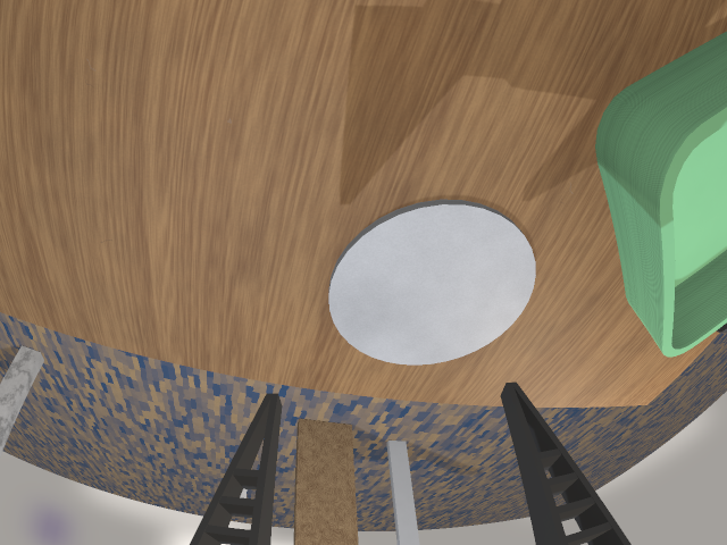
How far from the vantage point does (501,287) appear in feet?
0.524

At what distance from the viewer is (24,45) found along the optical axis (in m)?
0.079

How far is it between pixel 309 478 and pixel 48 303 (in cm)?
173.1

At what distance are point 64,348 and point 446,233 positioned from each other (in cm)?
205.8

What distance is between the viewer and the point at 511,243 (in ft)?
0.475

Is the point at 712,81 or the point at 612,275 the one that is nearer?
the point at 712,81

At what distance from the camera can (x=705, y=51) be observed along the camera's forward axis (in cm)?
8.6

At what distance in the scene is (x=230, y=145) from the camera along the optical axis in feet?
0.384

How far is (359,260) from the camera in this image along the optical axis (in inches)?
5.74

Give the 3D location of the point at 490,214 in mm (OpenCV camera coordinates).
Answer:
(48, -22, 136)

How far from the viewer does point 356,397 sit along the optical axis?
1739 millimetres

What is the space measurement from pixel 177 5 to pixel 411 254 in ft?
0.403

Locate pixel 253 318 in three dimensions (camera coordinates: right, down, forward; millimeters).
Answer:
(-51, 21, 168)

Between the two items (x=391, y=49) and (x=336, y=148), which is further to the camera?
(x=336, y=148)

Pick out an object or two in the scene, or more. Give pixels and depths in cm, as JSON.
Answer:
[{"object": "coaster", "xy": [432, 282], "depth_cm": 15.5}]

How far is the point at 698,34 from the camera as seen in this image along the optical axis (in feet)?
0.286

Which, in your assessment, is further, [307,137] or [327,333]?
[327,333]

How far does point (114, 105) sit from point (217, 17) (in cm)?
4.8
